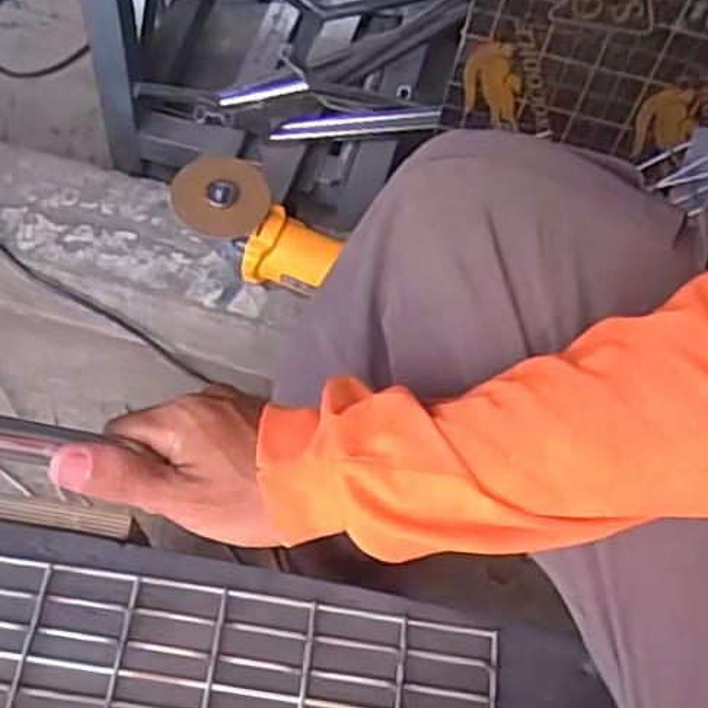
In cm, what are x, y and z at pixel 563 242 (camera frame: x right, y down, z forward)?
(10.2, -5.4, 42.4)

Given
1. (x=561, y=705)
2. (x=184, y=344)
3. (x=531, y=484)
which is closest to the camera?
(x=531, y=484)

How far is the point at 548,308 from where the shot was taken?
1.376ft

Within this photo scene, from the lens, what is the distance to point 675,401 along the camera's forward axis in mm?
309

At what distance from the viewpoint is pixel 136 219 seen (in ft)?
2.855

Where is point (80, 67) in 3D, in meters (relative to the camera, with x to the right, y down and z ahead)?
(-0.478, -0.499, 1.437)

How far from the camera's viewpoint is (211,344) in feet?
2.862

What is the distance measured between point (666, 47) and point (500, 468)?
1.955 ft

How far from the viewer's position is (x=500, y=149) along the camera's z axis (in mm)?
454

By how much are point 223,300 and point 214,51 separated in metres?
0.836

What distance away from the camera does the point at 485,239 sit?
0.425m

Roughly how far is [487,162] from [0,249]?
58.7cm

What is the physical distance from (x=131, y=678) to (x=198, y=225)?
44.5 centimetres

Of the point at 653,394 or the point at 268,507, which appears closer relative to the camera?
the point at 653,394

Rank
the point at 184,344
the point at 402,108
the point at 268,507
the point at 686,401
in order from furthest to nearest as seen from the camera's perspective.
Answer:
1. the point at 402,108
2. the point at 184,344
3. the point at 268,507
4. the point at 686,401

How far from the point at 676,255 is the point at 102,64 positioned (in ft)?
3.067

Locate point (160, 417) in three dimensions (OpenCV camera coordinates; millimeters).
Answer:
(-91, 30, 383)

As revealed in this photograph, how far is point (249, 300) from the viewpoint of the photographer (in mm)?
842

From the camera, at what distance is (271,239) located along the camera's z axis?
79.2cm

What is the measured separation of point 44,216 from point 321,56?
0.558 meters

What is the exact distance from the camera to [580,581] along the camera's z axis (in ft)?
1.286

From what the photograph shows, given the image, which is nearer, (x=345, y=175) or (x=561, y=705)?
(x=561, y=705)

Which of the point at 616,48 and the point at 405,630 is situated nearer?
the point at 405,630
